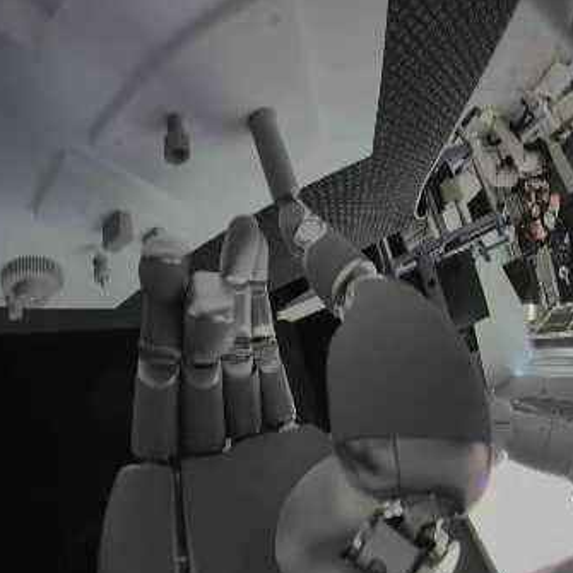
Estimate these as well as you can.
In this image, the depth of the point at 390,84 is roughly 133 mm.
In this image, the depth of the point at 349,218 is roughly 357 mm.
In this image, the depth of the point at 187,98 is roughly 93 mm.
